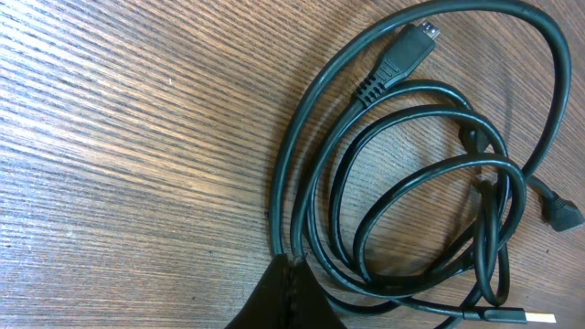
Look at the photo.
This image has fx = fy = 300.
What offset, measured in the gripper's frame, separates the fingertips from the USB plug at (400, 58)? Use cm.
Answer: 4.6 centimetres to the right / 5.8 centimetres up / 6.0 centimetres forward
